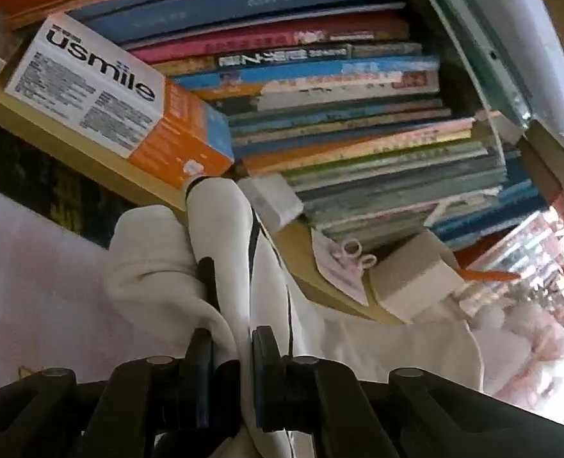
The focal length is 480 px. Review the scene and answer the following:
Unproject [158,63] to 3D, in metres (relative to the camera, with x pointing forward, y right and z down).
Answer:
(0.299, -0.081, -0.111)

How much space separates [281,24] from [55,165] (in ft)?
0.69

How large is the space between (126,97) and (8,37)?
87mm

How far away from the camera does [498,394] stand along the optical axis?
0.44 m

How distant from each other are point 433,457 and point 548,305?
524mm

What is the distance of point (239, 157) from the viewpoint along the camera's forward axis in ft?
1.18

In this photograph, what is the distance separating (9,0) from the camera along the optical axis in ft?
0.80

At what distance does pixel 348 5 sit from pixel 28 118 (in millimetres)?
214

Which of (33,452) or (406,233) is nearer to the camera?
(33,452)

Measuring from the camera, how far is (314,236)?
1.376 feet

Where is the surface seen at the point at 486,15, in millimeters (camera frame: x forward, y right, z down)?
(243, 123, -124)

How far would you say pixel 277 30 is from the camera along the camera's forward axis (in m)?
0.29

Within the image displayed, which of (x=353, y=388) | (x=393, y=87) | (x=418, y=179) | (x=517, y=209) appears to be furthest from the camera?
(x=517, y=209)

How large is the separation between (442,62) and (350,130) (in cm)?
9.2

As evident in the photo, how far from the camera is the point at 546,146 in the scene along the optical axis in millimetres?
523

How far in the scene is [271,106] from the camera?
0.35 metres

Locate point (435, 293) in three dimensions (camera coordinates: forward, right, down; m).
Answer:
(0.438, 0.147, 0.061)

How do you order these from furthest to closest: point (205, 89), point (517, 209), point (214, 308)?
point (517, 209) → point (205, 89) → point (214, 308)

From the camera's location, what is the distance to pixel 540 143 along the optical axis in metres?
0.53

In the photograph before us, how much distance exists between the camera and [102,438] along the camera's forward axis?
6.6 cm

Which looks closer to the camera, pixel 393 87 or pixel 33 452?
pixel 33 452

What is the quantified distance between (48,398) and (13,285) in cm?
16.7

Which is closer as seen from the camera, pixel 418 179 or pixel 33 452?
pixel 33 452
